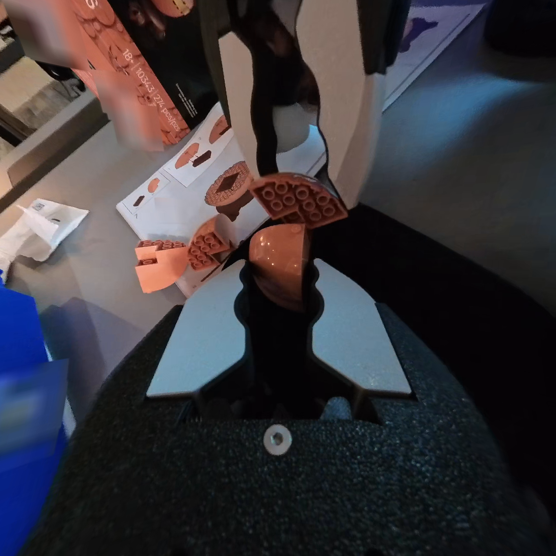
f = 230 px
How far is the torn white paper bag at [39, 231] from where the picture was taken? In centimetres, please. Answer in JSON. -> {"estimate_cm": 25.1}
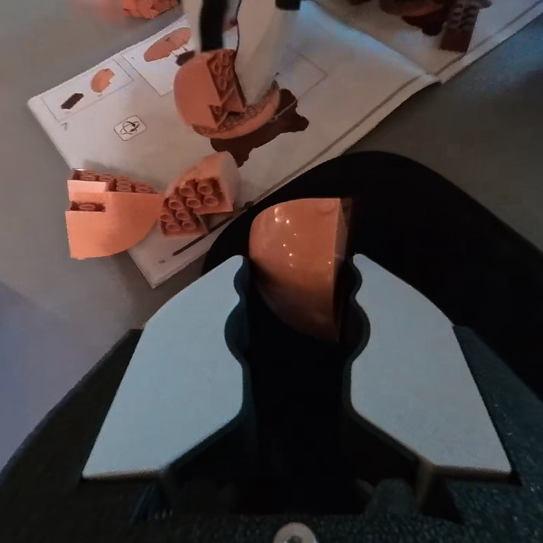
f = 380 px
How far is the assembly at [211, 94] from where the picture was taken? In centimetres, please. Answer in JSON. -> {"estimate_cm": 20.4}
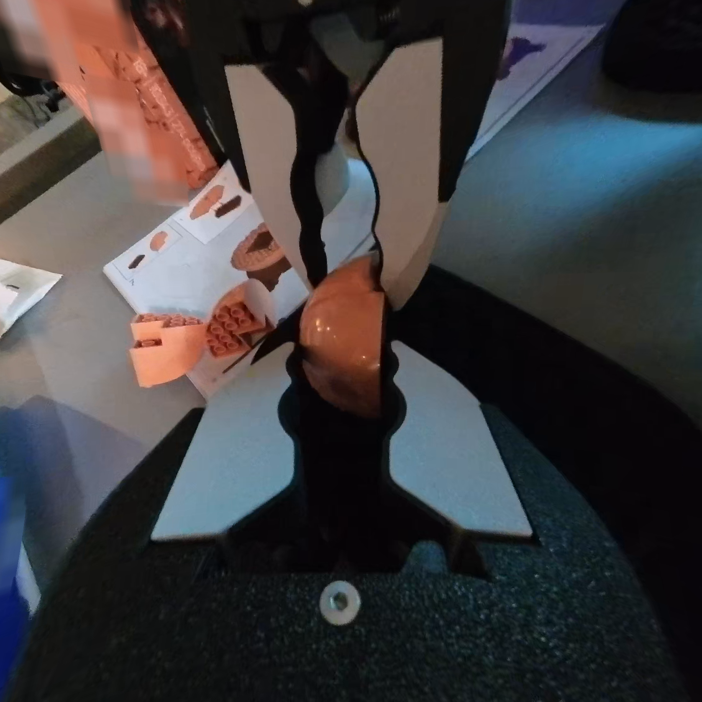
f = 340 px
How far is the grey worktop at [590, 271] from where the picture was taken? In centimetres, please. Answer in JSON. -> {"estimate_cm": 17.4}
